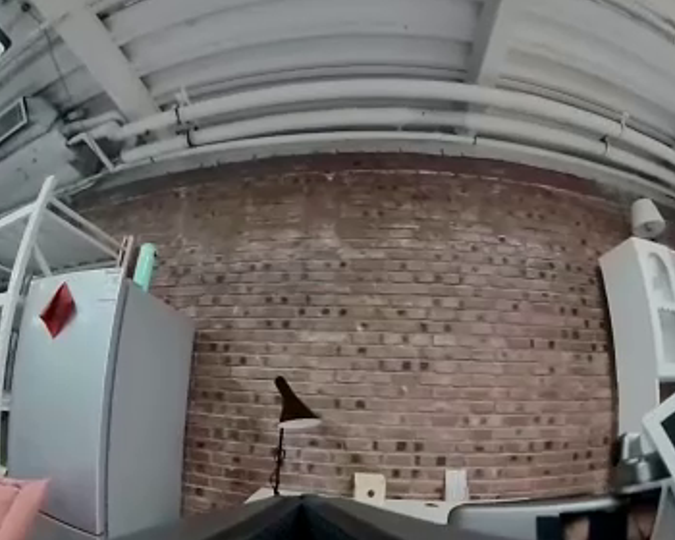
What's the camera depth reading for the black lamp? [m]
about 0.86 metres

